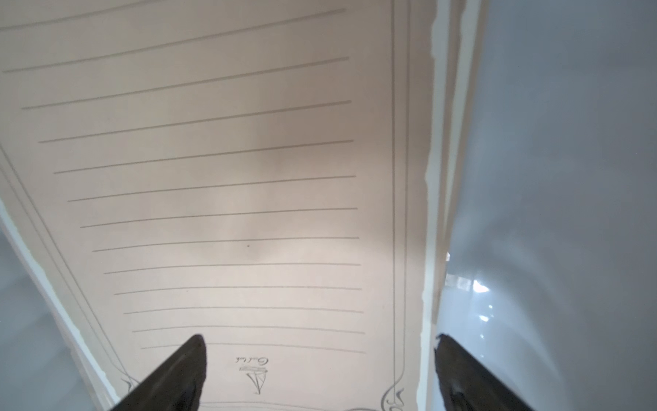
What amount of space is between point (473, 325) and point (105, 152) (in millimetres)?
171

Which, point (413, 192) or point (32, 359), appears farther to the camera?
point (32, 359)

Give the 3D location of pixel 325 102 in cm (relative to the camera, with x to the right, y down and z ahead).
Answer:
(-0.1, -3.3, 8.4)

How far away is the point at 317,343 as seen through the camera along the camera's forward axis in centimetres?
12.8

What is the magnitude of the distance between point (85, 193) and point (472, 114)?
0.161 metres

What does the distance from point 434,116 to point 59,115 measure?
0.474 feet

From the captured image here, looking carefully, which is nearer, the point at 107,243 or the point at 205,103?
the point at 205,103

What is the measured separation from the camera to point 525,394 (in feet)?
0.384

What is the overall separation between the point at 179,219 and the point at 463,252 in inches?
4.74

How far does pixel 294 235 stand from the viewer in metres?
0.105

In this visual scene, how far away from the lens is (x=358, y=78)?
8.0 centimetres

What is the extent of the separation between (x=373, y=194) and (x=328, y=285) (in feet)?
0.149

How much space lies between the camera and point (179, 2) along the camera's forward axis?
0.254 feet

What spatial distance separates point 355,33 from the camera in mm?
76

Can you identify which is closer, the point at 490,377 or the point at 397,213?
the point at 490,377

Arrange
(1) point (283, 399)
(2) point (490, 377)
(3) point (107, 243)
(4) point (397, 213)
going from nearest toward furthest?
(2) point (490, 377) < (4) point (397, 213) < (3) point (107, 243) < (1) point (283, 399)

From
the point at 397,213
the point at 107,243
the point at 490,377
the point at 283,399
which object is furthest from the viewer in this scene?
the point at 283,399

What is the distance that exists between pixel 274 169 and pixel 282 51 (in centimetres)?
3.7

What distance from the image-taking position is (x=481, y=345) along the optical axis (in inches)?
4.45

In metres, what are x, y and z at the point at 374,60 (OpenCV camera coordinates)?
(0.014, -0.042, 0.078)

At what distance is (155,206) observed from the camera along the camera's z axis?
0.107 m

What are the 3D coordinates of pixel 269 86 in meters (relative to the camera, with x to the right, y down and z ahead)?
(-0.020, -0.038, 0.084)

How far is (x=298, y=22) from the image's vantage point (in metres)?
0.076
